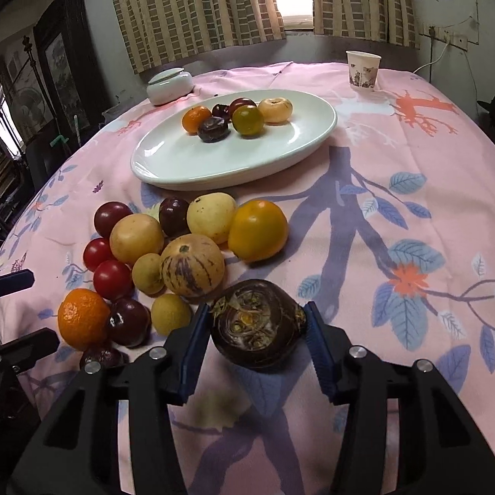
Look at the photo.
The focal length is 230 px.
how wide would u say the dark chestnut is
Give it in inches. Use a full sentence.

A grasp on the dark chestnut requires a jaw opening of about 1.7 inches.

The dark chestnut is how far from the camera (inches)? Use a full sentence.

The distance between the lens and the dark chestnut is 3.9 inches.

